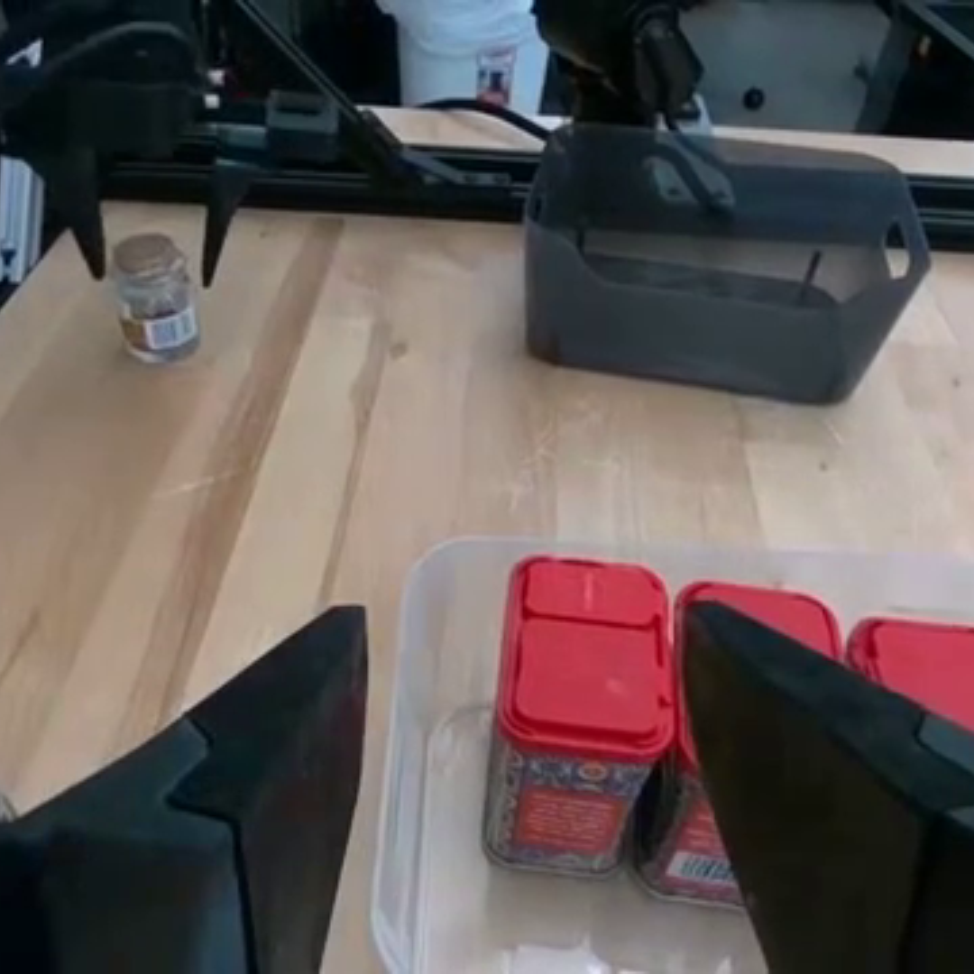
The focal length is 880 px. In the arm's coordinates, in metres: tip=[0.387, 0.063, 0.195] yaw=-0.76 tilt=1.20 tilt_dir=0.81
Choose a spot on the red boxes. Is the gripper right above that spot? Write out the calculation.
Red boxes: pixel (593, 664)
Going straight down, the gripper lands: below the picture
Error right in the picture ≈ 0.032 m
Error up in the picture ≈ 0.079 m
Picture right, in the arm's axes = (cos(yaw), sin(yaw)) = (cos(-0.76), sin(-0.76)) = (0.725, -0.689)
Picture up, in the arm's axes = (-sin(yaw), cos(yaw)) = (0.689, 0.725)
Move = error right × picture right + error up × picture up = 0.032 × (0.725, -0.689) + 0.079 × (0.689, 0.725) = (0.078, 0.035) m
Target = tip + move = (0.387, 0.063) + (0.078, 0.035) = (0.465, 0.098) m
Distance to move = √(0.078² + 0.035²) = 0.085 m
Lined up (within 0.02 m)? 0.085 ≥ 0.02, so no
